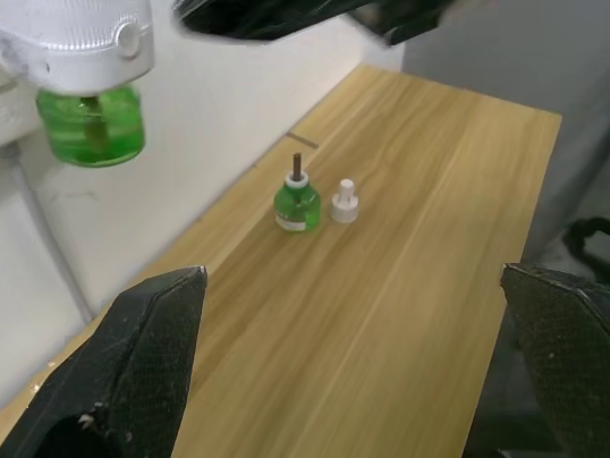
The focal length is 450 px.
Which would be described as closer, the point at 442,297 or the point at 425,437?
the point at 425,437

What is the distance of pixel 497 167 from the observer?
501mm

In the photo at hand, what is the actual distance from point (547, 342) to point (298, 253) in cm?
33.0

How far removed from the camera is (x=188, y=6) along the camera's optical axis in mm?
134

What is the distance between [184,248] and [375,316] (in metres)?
0.185

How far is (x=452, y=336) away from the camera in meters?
0.346

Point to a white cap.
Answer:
[344, 200]

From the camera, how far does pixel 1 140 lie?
0.721ft

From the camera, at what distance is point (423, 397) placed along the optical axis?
31.3cm

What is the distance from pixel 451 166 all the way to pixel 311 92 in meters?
0.206

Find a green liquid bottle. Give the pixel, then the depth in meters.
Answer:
[90, 126], 0.187 meters

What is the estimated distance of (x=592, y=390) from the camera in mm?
68

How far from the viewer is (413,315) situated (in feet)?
1.179

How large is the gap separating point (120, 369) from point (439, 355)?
0.310 metres

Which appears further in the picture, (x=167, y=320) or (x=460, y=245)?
(x=460, y=245)

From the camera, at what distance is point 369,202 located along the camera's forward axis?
45.5 cm

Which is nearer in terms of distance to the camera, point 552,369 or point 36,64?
point 552,369

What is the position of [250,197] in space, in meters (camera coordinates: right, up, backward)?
(-0.056, 0.032, -0.464)

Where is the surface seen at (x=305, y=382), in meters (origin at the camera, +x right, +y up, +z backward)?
(0.001, -0.112, -0.323)
